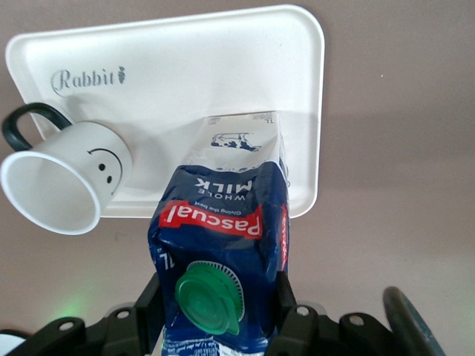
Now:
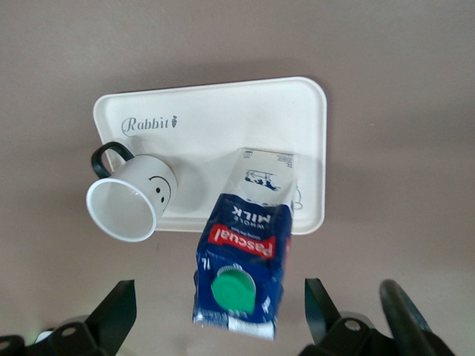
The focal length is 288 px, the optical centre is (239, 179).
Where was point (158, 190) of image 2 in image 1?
[102, 167]
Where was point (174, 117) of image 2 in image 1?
[121, 69]
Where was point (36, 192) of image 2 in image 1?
out of view
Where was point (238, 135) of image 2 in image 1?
[208, 92]
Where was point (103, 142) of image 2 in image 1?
[26, 103]
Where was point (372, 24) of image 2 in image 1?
out of view
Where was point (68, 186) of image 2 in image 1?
out of view
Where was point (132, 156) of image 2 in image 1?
[69, 124]
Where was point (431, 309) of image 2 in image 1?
[433, 296]
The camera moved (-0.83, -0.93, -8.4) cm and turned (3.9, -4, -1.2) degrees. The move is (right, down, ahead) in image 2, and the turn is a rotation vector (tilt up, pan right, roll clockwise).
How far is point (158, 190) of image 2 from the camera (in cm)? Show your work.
In image 1: (102, 167)
Lens distortion: small
With the camera's turn undone = (102, 167) rotated by (-3.9, 4, 1.2) degrees = (126, 184)
Disparity in x = 126 − 158 = -32 px
Pixels from centre = 126 − 239 = -113 px
Depth = (focal length × move right − pixels from centre × move ahead) ÷ disparity = (288 × (-0.83) − (-113) × (-8.4)) ÷ (-32) = (-239.04 − 949.2) ÷ (-32) = -1188.24 ÷ (-32) = 37.1 cm
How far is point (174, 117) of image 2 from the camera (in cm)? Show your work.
In image 1: (121, 69)
Lens distortion: small
With the camera's turn undone = (121, 69) rotated by (-3.9, 4, 1.2) degrees = (148, 91)
Disparity in x = 148 − 174 = -26 px
Pixels from centre = 148 − 239 = -91 px
Depth = (focal length × move right − pixels from centre × move ahead) ÷ disparity = (288 × (-0.83) − (-91) × (-8.4)) ÷ (-26) = (-239.04 − 764.4) ÷ (-26) = -1003.44 ÷ (-26) = 38.6 cm
